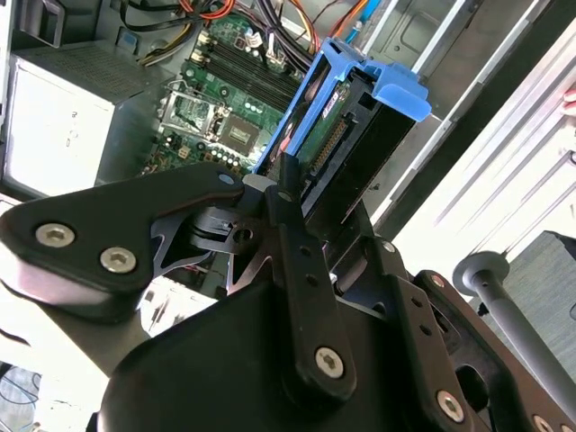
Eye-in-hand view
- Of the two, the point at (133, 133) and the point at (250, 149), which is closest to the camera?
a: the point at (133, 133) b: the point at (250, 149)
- a: the point at (133, 133)
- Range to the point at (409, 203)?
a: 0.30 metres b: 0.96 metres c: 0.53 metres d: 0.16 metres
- a: 0.30 metres
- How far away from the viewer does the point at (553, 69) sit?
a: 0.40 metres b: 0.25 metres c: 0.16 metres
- a: 0.40 metres
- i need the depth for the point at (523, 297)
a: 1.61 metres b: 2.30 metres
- a: 1.61 metres
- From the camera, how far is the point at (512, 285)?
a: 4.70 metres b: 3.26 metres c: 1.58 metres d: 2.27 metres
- c: 1.58 metres
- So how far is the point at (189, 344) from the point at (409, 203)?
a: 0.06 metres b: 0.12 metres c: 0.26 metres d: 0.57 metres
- c: 0.26 metres
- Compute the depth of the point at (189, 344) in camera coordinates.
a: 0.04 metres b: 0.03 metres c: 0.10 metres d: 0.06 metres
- d: 0.06 metres
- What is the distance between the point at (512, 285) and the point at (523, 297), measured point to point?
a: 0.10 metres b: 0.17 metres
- a: 0.10 metres
